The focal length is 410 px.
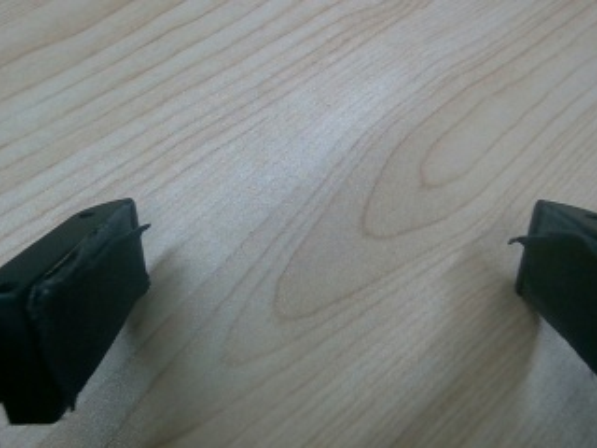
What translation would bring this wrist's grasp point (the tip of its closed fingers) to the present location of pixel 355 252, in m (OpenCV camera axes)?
(0.006, 0.006, 0.006)

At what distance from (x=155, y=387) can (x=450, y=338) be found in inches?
3.13

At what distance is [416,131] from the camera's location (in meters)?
0.128

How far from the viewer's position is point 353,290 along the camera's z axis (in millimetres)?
114

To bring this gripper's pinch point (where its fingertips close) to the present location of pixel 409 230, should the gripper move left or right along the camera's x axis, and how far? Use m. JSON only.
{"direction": "right", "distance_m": 0.022}

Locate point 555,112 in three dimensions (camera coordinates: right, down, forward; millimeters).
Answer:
(84, -36, 130)

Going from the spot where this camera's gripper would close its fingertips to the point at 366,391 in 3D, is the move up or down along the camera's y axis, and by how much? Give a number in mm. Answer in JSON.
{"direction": "down", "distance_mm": 41}

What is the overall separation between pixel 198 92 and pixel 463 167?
3.51 inches

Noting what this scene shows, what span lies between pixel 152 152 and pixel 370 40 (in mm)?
83

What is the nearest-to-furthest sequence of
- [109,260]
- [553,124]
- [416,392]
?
[109,260] < [416,392] < [553,124]

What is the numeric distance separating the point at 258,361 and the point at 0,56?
5.38 inches

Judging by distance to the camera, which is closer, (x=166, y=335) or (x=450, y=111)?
(x=166, y=335)

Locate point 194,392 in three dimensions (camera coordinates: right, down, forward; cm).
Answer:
(-2.7, 4.4, 10.4)

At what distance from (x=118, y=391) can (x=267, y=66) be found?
0.110 meters

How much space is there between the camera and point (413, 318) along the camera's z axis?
11.2 cm

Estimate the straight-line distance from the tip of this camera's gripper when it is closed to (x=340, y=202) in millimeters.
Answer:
13

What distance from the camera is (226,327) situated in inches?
4.34

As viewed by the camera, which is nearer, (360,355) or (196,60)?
(360,355)

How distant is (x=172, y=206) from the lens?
0.397ft

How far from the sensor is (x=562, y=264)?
0.081 meters

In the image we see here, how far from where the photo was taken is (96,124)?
5.18 inches

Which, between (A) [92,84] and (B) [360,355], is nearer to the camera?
(B) [360,355]

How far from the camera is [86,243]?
0.071 meters

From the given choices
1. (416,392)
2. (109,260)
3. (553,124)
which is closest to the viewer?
(109,260)

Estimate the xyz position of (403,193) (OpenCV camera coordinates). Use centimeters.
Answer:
(3.2, -0.9, 12.1)

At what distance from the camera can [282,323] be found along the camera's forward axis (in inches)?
4.37

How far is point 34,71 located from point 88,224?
96 millimetres
